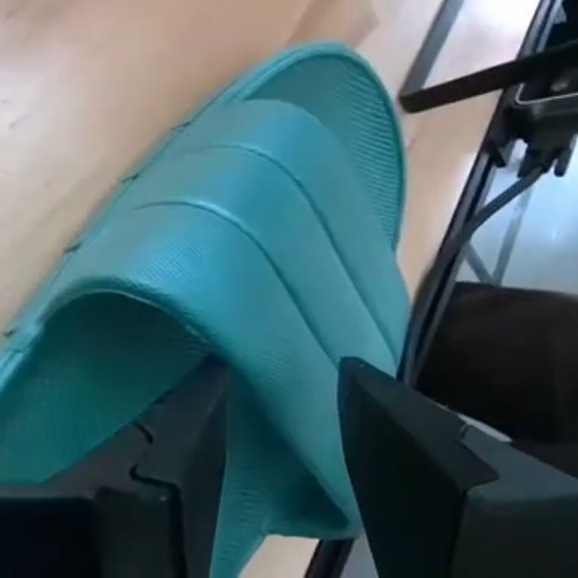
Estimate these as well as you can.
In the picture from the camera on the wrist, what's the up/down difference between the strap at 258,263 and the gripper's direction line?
up: 2.4 cm
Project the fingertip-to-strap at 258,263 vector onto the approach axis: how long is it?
about 0.6 cm
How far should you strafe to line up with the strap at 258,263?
left: 0.7 cm
